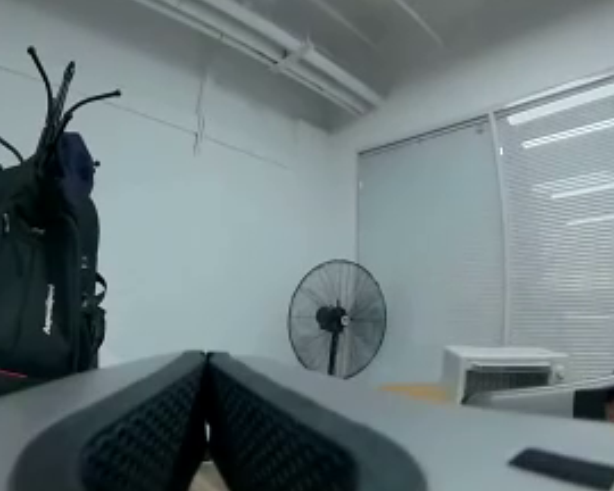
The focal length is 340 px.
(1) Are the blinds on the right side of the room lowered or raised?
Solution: The blinds are lowered over the windows.
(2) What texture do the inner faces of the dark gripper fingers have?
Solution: A raised, grid-like texture
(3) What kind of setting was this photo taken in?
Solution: It was taken indoors, in a room with white walls and exposed pipes near the ceiling.
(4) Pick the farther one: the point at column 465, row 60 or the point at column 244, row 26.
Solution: the point at column 465, row 60
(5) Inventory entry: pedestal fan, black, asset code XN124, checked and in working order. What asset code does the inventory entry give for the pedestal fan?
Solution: The asset code given for the pedestal fan is XN124.
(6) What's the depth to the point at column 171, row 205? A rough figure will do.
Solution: 1.9 m
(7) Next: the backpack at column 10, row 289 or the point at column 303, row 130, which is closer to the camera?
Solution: the backpack at column 10, row 289
